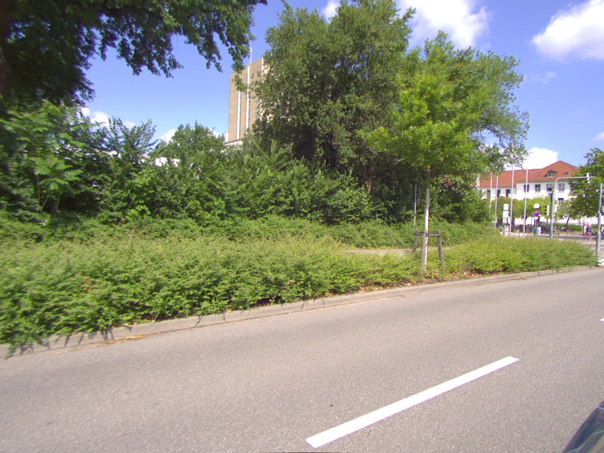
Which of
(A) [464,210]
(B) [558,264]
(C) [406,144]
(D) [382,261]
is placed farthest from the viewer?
(A) [464,210]

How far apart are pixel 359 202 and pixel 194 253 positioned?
12.2m

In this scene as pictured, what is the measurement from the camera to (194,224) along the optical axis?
39.6 feet

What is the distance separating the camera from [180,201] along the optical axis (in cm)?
1268

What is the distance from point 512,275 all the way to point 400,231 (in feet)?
27.3

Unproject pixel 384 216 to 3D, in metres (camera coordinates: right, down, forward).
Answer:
(4.19, -0.51, 18.95)

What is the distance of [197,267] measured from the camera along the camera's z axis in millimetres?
5468

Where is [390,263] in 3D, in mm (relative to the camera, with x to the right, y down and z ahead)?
(1941, 779, 8127)

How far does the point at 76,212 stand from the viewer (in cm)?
1081

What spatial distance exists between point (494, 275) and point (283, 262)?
6.57 m

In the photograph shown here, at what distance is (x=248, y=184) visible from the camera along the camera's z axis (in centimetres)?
1456

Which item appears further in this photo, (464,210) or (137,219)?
(464,210)

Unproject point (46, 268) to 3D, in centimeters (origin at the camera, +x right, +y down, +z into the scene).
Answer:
(-331, 52, 492)

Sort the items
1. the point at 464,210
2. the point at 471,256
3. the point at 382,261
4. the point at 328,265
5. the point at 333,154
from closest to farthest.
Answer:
1. the point at 328,265
2. the point at 382,261
3. the point at 471,256
4. the point at 333,154
5. the point at 464,210

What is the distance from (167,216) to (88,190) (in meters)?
2.27

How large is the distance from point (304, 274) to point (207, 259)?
168 centimetres

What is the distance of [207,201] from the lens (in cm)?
1296

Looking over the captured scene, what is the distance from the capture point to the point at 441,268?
28.9 feet

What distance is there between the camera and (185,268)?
5.56m

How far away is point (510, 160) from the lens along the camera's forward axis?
31082 millimetres

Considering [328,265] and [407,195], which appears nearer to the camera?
[328,265]

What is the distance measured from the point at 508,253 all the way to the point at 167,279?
971cm

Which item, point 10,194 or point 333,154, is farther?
point 333,154
